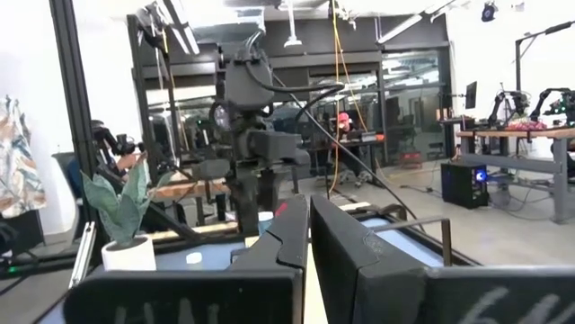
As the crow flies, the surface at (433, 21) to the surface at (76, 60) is 5.54 metres.
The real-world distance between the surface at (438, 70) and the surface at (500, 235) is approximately 3.37 metres.
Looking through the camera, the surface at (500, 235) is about 2.41 metres away.
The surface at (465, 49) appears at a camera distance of 4.52 metres.
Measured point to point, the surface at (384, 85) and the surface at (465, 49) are 1.29 metres apart.
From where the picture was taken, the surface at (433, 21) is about 4.87 metres away.
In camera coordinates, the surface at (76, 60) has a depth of 0.67 metres.
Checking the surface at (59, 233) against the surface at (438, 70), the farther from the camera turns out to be the surface at (438, 70).
